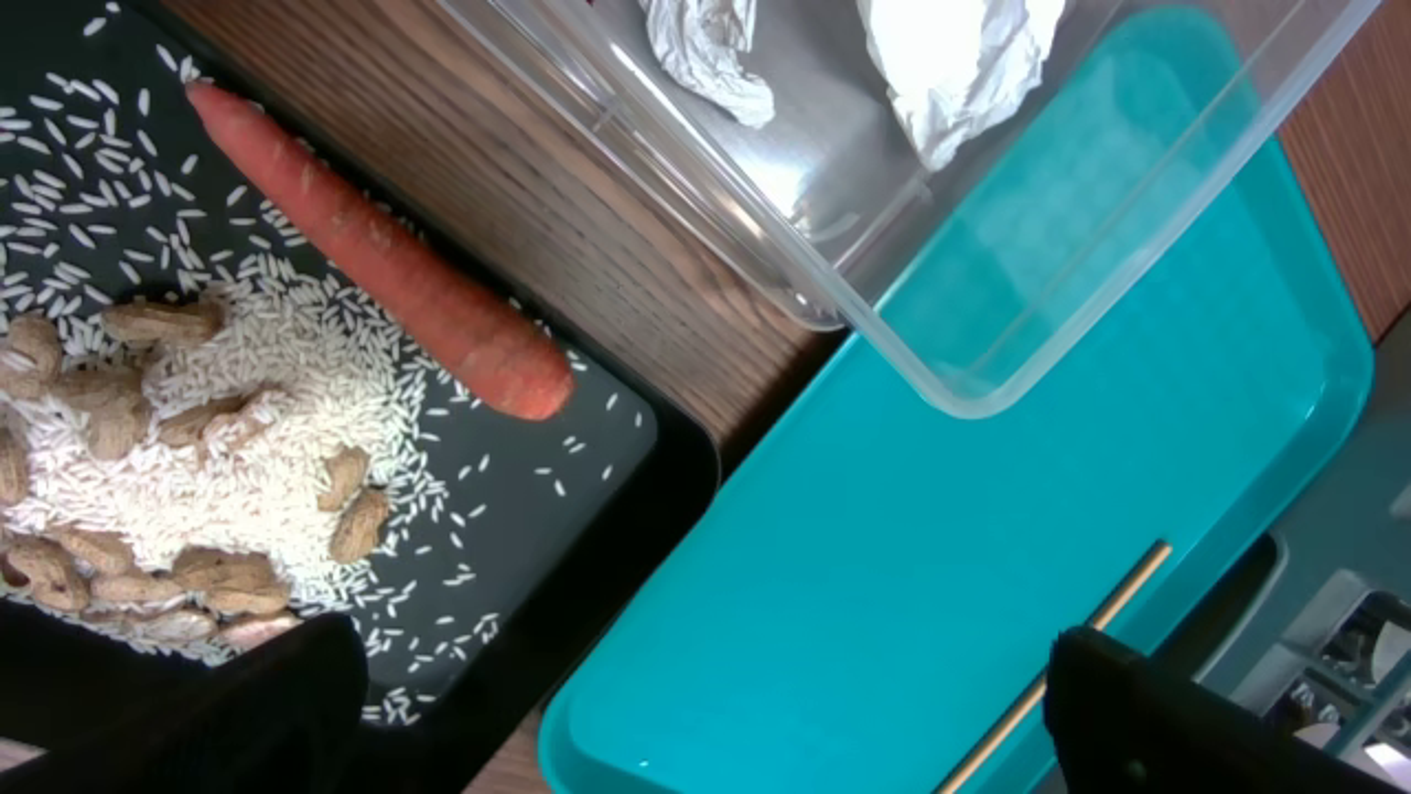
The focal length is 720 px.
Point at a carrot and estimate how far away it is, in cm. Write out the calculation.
Location: (457, 318)
Edges: (349, 277), (396, 221)
Size in pixels = sqrt((396 - 349)**2 + (277 - 221)**2) = 73 px
Real size ~ 2.1 cm
Distance = focal length * real size / size in pixels = 720 * 2.1 / 73 = 20.7 cm
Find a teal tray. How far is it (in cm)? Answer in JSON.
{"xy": [816, 658], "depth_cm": 34.1}
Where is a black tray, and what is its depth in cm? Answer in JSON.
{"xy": [76, 680], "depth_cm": 22.5}
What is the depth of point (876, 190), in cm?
26.5
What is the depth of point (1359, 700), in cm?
34.9
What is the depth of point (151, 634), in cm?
23.1
